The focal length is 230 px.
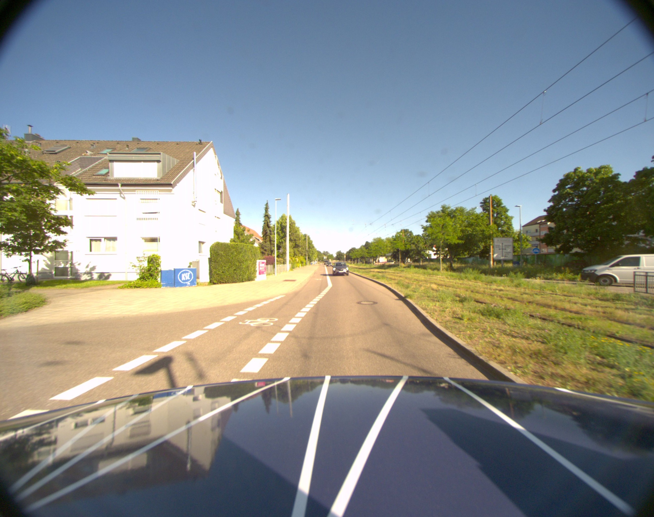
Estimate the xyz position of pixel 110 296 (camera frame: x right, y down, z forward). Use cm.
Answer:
(-990, 162, 1042)

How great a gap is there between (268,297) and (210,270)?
5.67m

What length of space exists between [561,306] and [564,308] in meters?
0.18

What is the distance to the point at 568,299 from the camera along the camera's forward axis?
10.6 metres

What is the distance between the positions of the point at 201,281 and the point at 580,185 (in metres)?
34.8

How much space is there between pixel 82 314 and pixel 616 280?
85.3 feet

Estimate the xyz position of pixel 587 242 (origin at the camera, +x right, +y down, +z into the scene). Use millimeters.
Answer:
(27479, -2006, 24396)

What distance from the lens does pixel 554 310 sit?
25.9 feet

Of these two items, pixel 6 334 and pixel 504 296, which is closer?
pixel 6 334

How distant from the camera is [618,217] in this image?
1975cm

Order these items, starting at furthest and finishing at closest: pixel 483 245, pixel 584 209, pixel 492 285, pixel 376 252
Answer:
pixel 376 252, pixel 483 245, pixel 584 209, pixel 492 285

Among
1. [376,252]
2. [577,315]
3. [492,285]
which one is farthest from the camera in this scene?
[376,252]

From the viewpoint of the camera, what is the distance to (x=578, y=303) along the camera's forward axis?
9.58 meters

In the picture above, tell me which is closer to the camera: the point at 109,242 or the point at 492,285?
the point at 492,285

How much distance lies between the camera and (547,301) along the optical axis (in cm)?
995

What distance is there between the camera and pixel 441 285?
55.4 feet

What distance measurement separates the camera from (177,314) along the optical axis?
7.74m

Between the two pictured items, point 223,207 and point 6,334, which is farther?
point 223,207

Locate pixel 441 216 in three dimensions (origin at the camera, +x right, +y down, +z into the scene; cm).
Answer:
(1766, -696, 3582)

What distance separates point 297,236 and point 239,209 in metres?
17.0

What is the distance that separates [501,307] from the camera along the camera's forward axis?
857 centimetres

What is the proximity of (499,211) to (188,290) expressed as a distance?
43.9 m

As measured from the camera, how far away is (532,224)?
260 feet
